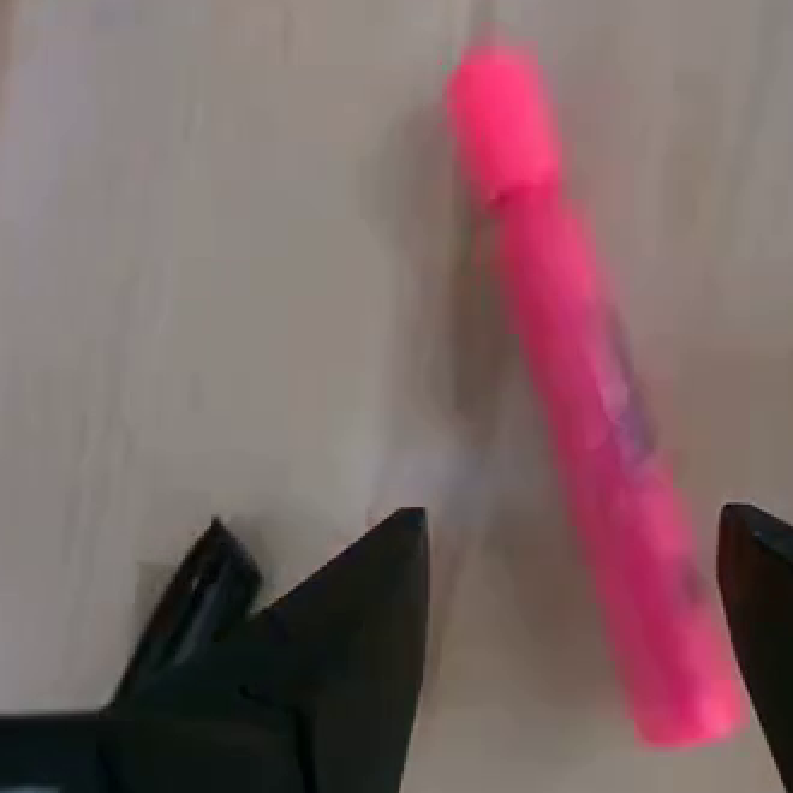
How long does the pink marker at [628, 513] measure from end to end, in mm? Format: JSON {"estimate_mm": 127}
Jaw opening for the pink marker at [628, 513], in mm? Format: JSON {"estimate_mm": 18}
